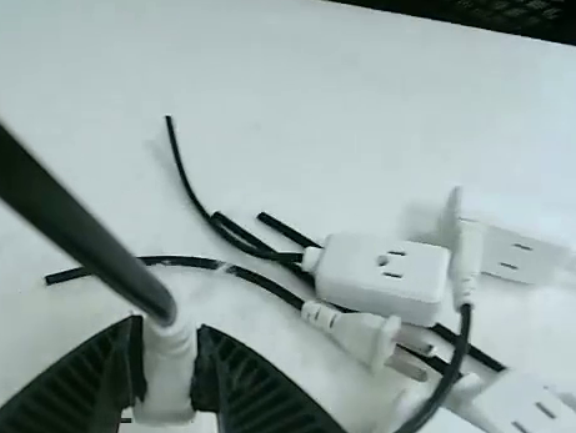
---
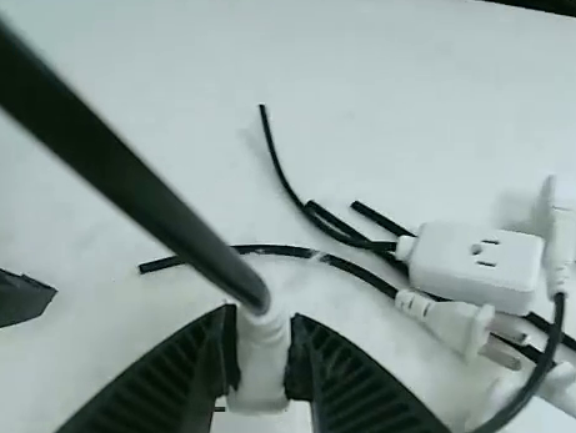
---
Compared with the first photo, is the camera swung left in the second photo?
yes
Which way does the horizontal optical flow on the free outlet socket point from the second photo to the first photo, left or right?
left
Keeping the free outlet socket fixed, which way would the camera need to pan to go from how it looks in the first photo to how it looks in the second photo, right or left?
left
